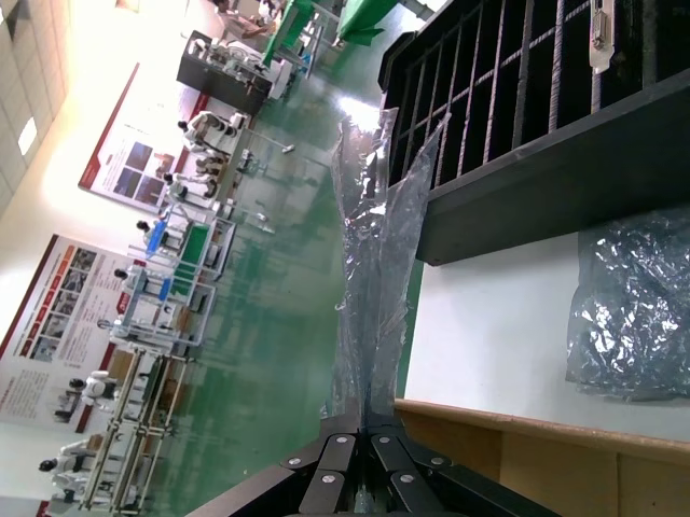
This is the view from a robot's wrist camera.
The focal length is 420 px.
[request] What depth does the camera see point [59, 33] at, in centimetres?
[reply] about 597 centimeters
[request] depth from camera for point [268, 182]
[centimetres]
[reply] about 586 centimeters
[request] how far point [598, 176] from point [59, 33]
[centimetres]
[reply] about 770 centimeters
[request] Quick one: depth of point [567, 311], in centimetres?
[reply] about 43 centimeters
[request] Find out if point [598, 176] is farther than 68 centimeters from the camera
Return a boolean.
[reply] false
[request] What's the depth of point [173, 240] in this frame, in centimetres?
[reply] about 626 centimeters
